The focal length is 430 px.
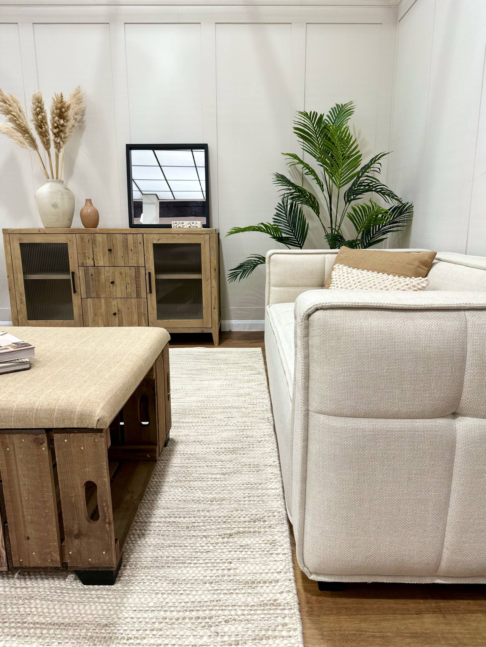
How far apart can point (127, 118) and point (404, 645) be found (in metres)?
3.25

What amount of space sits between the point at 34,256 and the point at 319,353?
2577 mm

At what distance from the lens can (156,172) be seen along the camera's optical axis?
3.04m

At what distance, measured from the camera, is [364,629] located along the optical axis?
2.76ft

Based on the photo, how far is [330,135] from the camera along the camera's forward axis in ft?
8.04

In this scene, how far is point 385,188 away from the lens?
271 centimetres

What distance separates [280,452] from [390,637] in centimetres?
54

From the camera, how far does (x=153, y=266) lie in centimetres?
277

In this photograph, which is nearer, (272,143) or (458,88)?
(458,88)

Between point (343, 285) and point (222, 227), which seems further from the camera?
point (222, 227)

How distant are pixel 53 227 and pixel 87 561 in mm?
2455

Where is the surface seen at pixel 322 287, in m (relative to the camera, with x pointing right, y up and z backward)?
(0.40, 0.18, -2.13)

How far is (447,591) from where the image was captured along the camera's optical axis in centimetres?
93

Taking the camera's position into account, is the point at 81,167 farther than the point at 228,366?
Yes

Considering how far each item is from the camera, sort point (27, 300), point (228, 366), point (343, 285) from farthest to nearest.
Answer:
point (27, 300)
point (228, 366)
point (343, 285)

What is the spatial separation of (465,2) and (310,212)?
149 centimetres

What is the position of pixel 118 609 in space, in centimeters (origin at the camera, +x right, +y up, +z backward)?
(-26, -59, -88)

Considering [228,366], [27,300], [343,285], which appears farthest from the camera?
[27,300]

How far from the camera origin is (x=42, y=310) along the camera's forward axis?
2.86 m

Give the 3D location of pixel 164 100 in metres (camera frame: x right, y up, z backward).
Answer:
(-0.55, 1.57, -3.00)

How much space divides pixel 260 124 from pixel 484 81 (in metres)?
1.65

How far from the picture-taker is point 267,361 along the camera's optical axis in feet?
6.63

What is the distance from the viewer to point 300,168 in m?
3.04
